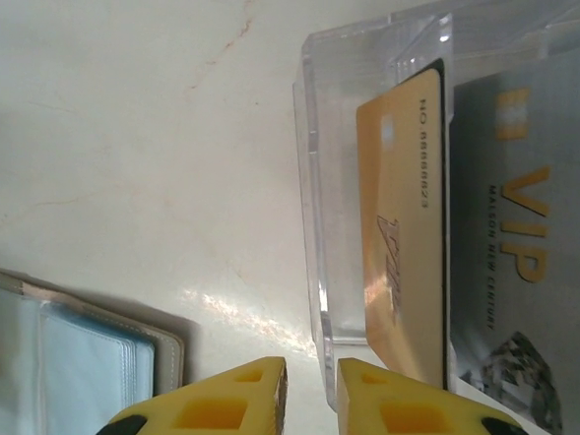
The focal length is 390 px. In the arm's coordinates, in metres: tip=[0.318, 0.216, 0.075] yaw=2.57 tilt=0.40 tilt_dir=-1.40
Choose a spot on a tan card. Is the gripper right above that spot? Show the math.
Tan card: pixel (401, 123)
Spot straight below the gripper: (354, 297)
Error right in the image ≈ 0.018 m
Error up in the image ≈ 0.060 m
Image right, in the arm's axes = (cos(yaw), sin(yaw)) = (cos(2.57), sin(2.57)) = (-0.841, 0.541)
Image up, in the arm's axes = (-sin(yaw), cos(yaw)) = (-0.541, -0.841)
Move = error right · image right + error up · image up = 0.018 · (-0.841, 0.541) + 0.060 · (-0.541, -0.841) = (-0.048, -0.041) m
New position = tip + move = (0.318, 0.216) + (-0.048, -0.041) = (0.270, 0.175) m
Distance to move = √((-0.048)² + (-0.041)²) = 0.063 m
Lined up (within 0.02 m)? 0.063 ≥ 0.02, so no
